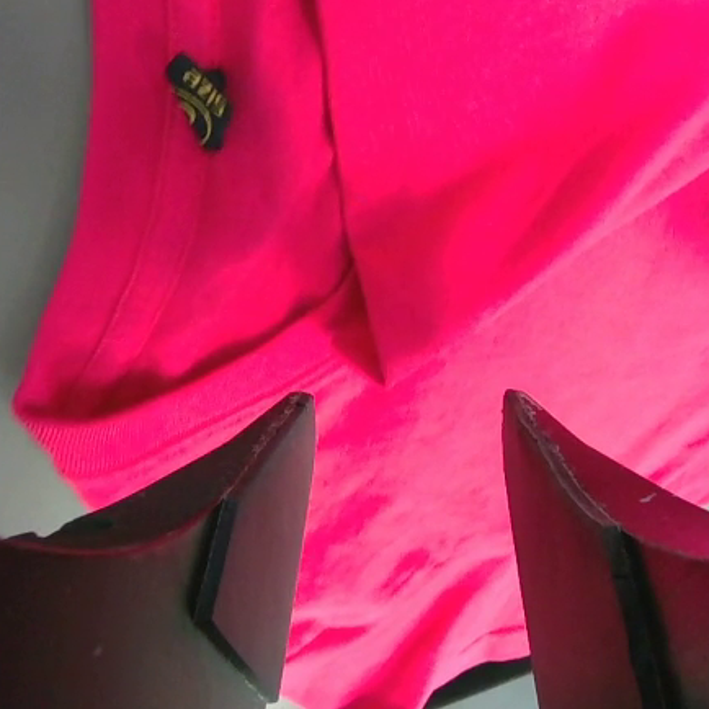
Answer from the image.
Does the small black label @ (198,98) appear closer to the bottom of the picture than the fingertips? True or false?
false

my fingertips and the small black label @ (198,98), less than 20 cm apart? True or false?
true

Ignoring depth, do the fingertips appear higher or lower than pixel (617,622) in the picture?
higher

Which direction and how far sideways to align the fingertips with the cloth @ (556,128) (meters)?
right: 0.039 m

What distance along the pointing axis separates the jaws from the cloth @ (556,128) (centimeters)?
6.8 cm

